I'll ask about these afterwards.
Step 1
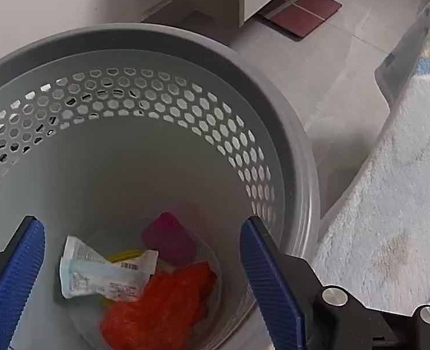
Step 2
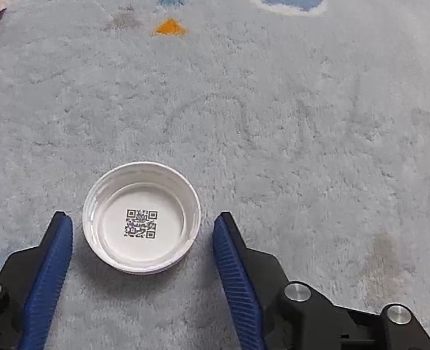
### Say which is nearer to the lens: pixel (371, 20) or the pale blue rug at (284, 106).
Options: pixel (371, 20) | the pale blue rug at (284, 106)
the pale blue rug at (284, 106)

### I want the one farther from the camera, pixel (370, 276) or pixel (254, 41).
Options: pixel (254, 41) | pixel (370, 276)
pixel (254, 41)

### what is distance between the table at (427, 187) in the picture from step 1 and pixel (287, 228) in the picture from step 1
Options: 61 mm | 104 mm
104 mm

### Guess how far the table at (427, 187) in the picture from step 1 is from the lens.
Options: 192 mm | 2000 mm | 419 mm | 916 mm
192 mm

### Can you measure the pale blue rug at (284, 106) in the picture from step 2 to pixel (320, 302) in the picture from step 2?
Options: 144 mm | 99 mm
99 mm

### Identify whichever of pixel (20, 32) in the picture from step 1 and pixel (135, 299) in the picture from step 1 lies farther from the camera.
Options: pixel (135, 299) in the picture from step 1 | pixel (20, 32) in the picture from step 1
pixel (20, 32) in the picture from step 1

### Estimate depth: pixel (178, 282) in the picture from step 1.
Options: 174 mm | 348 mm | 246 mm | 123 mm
348 mm

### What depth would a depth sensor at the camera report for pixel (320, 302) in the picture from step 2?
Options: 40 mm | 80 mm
80 mm

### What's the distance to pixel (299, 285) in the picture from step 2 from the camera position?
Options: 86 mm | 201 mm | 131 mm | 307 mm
86 mm

